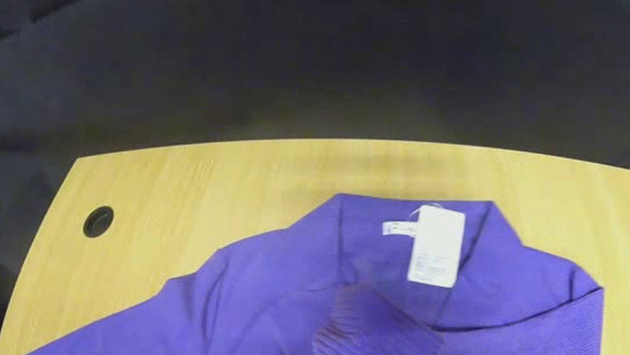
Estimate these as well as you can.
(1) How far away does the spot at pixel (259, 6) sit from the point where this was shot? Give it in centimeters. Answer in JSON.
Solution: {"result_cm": 27.3}
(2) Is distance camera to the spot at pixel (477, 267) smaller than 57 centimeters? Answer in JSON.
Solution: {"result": true}
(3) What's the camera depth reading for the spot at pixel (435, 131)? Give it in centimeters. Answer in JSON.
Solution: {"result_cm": 43.1}
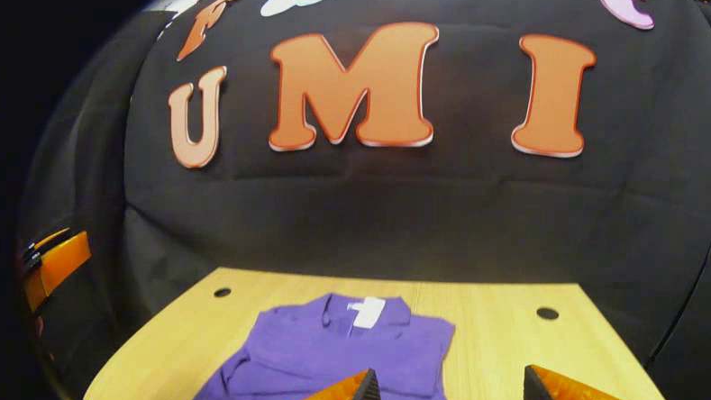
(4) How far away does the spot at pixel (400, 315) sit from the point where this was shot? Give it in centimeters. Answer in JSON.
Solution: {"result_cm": 53.6}
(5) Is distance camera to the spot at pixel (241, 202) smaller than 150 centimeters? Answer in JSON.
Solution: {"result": true}
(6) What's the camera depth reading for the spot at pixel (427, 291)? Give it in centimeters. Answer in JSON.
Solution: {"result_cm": 64.7}
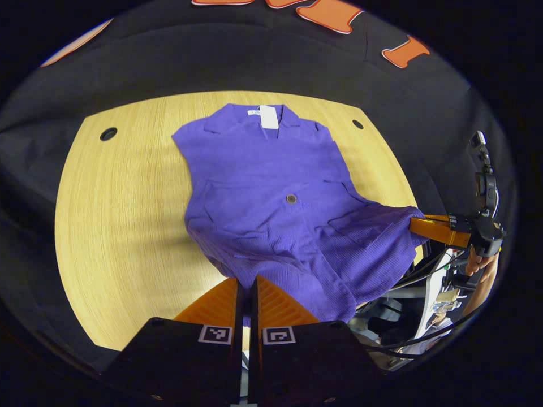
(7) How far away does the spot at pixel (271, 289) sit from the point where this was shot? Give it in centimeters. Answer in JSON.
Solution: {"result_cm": 12.1}
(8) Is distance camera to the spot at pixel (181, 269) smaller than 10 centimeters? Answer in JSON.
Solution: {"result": false}
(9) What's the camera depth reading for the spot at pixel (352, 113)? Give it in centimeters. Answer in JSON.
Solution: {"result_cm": 66.5}
